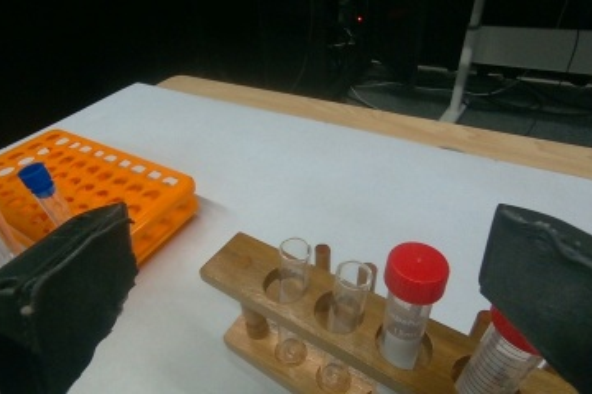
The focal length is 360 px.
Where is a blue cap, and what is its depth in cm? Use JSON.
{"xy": [33, 174], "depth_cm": 21.8}
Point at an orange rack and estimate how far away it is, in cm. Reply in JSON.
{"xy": [101, 176], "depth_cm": 35.1}
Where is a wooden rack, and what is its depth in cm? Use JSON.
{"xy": [239, 271], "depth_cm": 18.8}
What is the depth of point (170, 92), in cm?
61.5
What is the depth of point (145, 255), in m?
0.304
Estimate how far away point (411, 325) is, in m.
0.134
